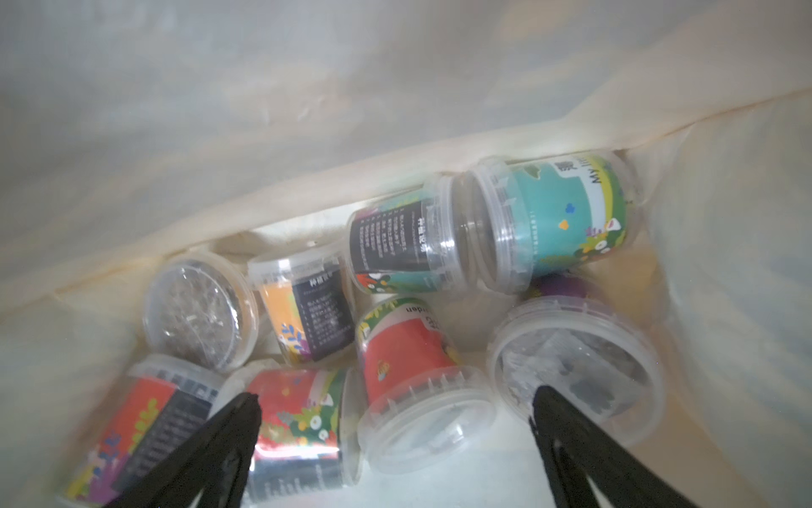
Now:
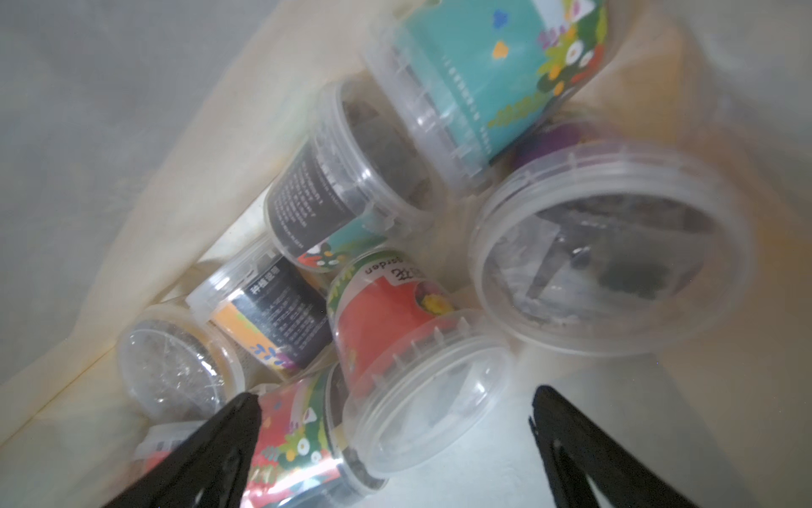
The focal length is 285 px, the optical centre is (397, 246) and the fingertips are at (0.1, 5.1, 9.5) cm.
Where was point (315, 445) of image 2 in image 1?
[326, 425]
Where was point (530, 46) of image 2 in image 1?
[580, 231]
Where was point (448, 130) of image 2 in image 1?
[516, 253]
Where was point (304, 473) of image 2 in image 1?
[308, 448]
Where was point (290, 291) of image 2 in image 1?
[333, 295]
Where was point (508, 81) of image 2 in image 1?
[560, 243]
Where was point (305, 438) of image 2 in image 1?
[319, 416]
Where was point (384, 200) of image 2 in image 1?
[453, 271]
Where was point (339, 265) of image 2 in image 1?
[382, 293]
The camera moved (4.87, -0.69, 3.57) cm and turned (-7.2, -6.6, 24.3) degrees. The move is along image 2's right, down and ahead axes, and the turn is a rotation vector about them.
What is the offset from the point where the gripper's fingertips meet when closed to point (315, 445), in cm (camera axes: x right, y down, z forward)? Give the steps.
Same point in image 1: (326, 425)
Lens distortion: small
With the camera's turn undone = (326, 425) rotated by (7.2, 6.6, -24.3) degrees = (429, 384)
Shift in x = 429 - 315 = 114 px
Pixels from centre = 429 - 397 = 32 px
Depth = (focal length × move right - pixels from centre × move ahead) / shift = (285 × 4.87 - 32 × 3.57) / 114 = (1387.95 - 114.24) / 114 = 1273.71 / 114 = 11.2 cm
Right of the camera ≈ -3.2 cm
Down from the camera ≈ 7.3 cm
Offset = (right, down, depth) - fingertips = (-3.2, 7.3, 11.2) - (0.1, 5.1, 9.5) = (-3.3, 2.2, 1.7) cm
Would closing now pinch that exact spot? no
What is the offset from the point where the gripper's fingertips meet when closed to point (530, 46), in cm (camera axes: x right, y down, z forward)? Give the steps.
Same point in image 1: (580, 231)
Lens distortion: small
With the camera's turn undone = (580, 231) rotated by (7.2, 6.6, -24.3) degrees = (603, 102)
Shift in x = 603 - 530 = 73 px
Pixels from centre = 603 - 397 = 206 px
Depth = (focal length × move right - pixels from centre × move ahead) / shift = (285 × 4.87 - 206 × 3.57) / 73 = (1387.95 - 735.42) / 73 = 652.53 / 73 = 8.9 cm
Right of the camera ≈ 4.2 cm
Down from the camera ≈ -5.9 cm
Offset = (right, down, depth) - fingertips = (4.2, -5.9, 8.9) - (0.1, 5.1, 9.5) = (4.1, -11.0, -0.6) cm
Would closing now pinch that exact spot? no
